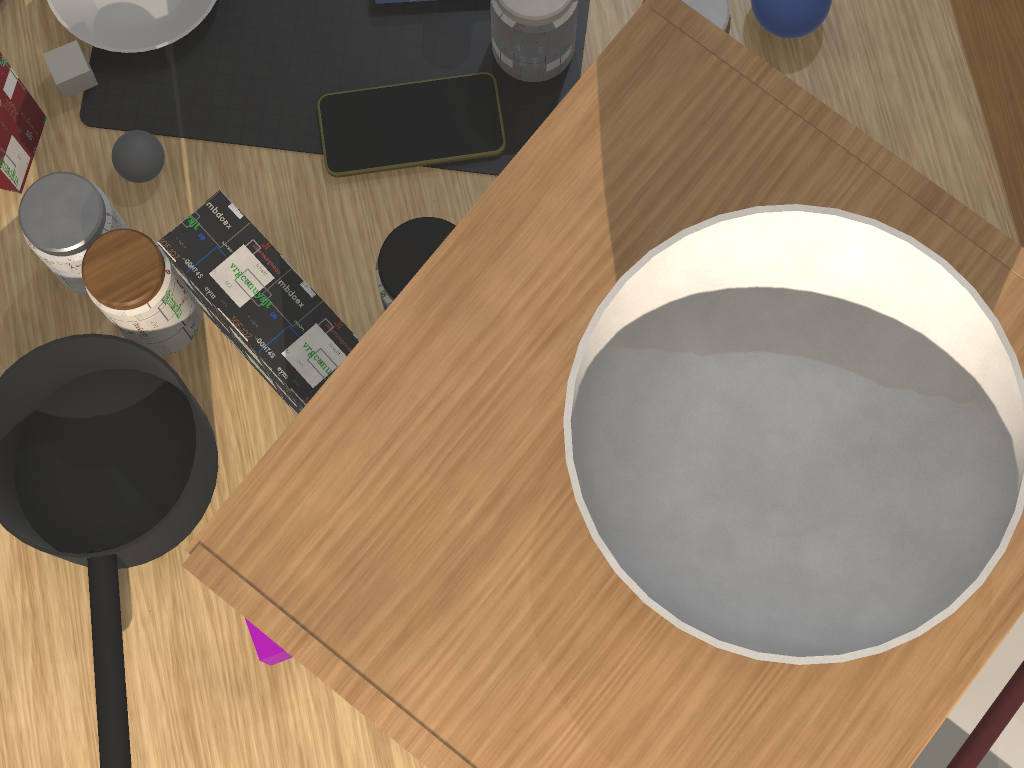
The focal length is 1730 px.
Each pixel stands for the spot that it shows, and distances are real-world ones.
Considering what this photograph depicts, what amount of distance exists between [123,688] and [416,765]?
0.775 ft

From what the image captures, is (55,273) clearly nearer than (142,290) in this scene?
No

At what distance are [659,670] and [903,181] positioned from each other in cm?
24.4

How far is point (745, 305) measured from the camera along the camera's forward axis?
752 millimetres

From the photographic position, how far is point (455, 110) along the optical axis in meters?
1.436

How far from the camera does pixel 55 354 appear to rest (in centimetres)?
132.7

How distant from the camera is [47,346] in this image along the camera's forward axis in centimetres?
130.6

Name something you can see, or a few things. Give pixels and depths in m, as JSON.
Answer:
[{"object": "box", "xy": [258, 300], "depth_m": 1.210}, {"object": "bowl", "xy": [797, 434], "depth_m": 0.747}]

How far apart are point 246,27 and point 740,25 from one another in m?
0.417

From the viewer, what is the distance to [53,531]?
4.482ft

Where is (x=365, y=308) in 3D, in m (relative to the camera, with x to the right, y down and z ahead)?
(-0.119, -0.061, 1.410)

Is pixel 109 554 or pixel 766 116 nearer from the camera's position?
pixel 766 116

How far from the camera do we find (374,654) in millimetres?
731

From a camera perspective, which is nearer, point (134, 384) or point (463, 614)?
point (463, 614)

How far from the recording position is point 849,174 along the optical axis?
0.778 metres

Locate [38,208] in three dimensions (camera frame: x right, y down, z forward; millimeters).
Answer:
(-357, -132, 1305)

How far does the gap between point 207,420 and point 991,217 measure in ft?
2.164

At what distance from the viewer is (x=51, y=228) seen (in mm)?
1301
